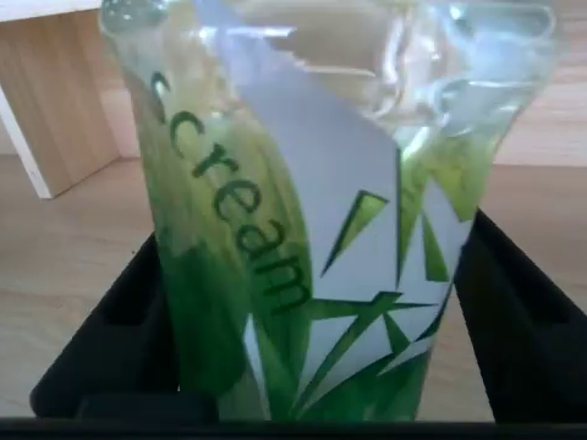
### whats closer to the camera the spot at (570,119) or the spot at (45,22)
The spot at (570,119) is closer to the camera.

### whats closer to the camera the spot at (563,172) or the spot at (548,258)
The spot at (548,258) is closer to the camera.

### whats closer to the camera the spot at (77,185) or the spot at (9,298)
The spot at (9,298) is closer to the camera.

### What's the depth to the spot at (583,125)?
29.4 cm, roughly.

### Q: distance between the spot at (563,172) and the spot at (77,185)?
46.5 cm or so.

